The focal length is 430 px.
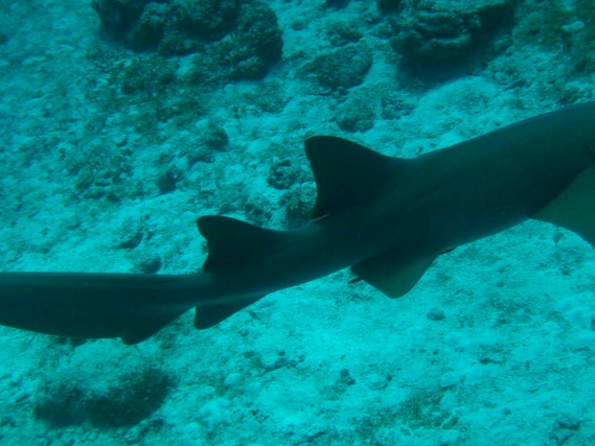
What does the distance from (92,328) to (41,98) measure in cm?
993

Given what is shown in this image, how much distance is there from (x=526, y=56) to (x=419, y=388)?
17.8 ft

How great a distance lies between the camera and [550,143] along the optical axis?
8.20ft

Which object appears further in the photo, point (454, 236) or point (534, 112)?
point (534, 112)

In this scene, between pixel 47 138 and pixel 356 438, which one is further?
pixel 47 138

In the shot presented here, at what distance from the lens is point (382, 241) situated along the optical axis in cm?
260

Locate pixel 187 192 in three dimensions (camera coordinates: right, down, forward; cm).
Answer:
(-181, -49, 742)

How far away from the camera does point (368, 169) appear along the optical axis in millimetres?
2503

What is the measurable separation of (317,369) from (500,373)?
1881 millimetres

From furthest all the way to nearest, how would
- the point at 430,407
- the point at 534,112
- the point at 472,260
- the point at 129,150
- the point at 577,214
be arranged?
the point at 129,150 → the point at 534,112 → the point at 472,260 → the point at 430,407 → the point at 577,214

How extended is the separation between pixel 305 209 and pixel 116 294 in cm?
361

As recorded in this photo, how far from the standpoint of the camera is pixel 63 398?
5.47 meters

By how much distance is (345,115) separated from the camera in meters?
7.03

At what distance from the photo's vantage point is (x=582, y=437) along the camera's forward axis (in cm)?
317

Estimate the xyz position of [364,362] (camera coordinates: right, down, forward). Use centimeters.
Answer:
(72, 150, 449)

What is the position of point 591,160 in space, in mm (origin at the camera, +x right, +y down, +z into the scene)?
(1811, -387, 2546)

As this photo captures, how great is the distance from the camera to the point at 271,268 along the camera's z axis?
8.45 feet

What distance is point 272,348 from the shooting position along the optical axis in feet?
16.5

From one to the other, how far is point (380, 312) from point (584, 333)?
2045mm

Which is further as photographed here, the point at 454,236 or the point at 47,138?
the point at 47,138

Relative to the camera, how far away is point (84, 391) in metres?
5.30

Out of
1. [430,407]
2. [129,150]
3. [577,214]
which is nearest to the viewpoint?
[577,214]

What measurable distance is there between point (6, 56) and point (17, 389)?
367 inches
